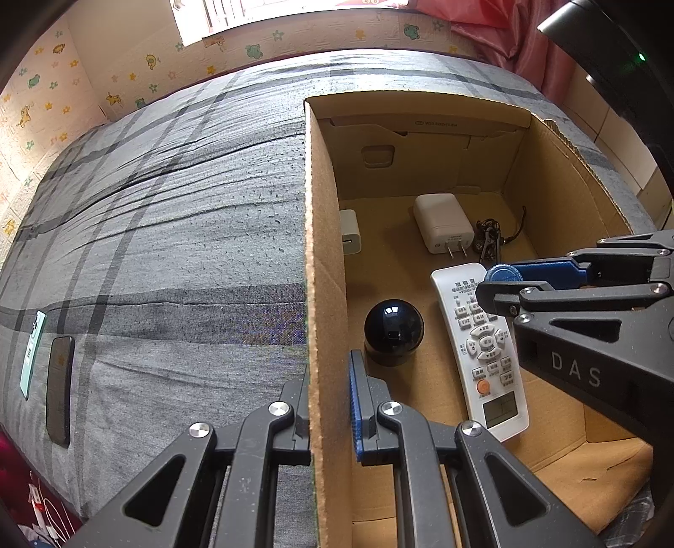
Quick one: depth of the spot at pixel (170, 216)? No need to be exact. Write numbers in words.
Twenty-nine centimetres
Please compute the straight-line distance between the spot at pixel (175, 383) and the spot at pixel (543, 235). No need to be exact. Write numbers in words.
Thirty-six centimetres
I wonder if the spot at pixel (175, 383) is further away from the camera than the spot at pixel (321, 224). Yes or no?
Yes
Need depth of the spot at pixel (331, 404) from the camera. No need to be exact. Write numbers in words.
Eight centimetres
Could you tell me how far apart the spot at pixel (321, 224) and the spot at pixel (331, 404) really are? No need to be exact. Write numbers in words.
Seven centimetres
What's the distance to the spot at pixel (147, 350) from the camera position? No need to be exact. Write numbers in words.
Twenty centimetres
